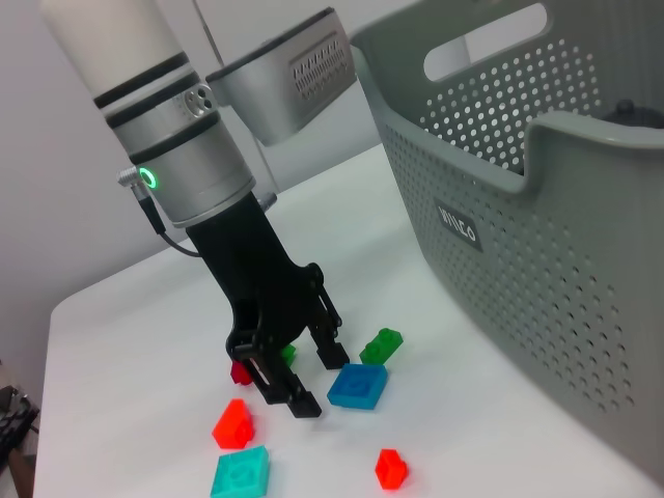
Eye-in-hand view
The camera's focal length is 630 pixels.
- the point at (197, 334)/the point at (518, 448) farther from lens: point at (197, 334)
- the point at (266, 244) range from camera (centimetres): 37.5
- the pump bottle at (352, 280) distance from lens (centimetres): not in view
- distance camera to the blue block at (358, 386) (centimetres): 41.9
